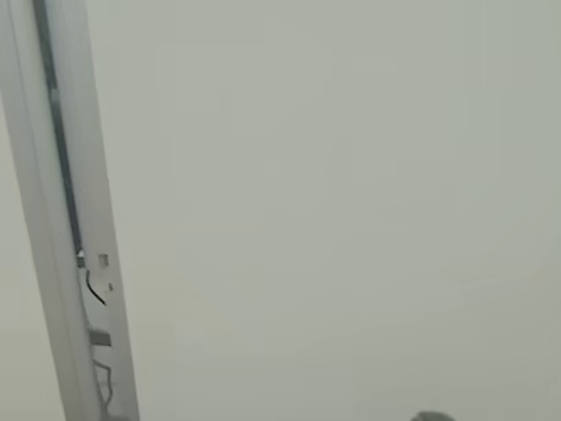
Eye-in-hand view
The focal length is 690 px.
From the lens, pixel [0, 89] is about 22.9 inches away.
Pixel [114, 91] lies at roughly 23.7 inches from the camera.
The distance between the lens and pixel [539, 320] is 26.1 inches.
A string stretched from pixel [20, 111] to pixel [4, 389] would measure 9.7 inches.
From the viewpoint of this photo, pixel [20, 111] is 23.1 inches away.
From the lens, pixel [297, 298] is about 25.2 inches away.
